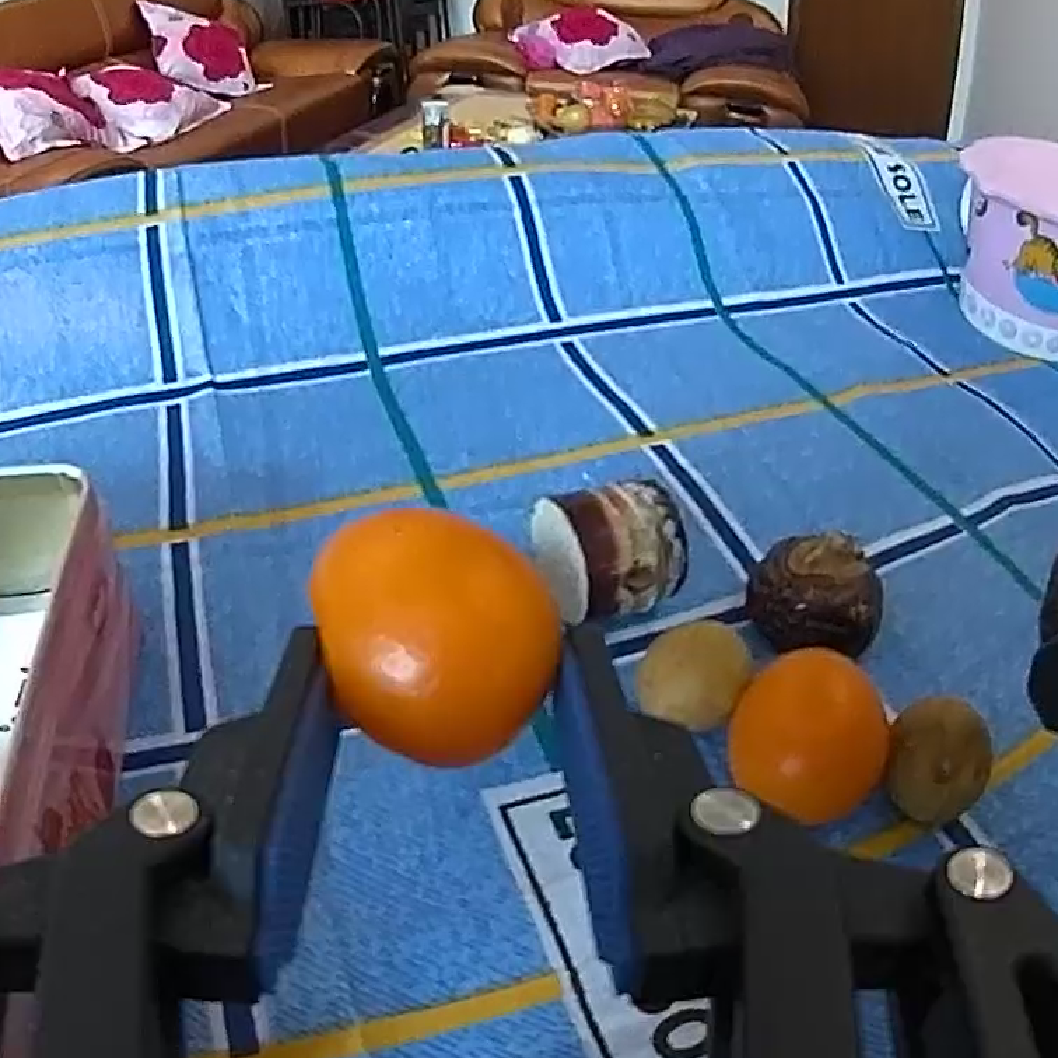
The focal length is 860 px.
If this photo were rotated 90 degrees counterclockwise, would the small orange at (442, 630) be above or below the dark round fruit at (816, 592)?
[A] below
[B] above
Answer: [A] below
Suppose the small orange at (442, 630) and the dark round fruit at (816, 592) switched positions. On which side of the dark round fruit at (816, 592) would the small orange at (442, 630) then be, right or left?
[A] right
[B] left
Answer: [A] right
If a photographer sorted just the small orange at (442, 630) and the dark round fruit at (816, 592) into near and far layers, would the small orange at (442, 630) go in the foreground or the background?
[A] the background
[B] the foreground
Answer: [B] the foreground
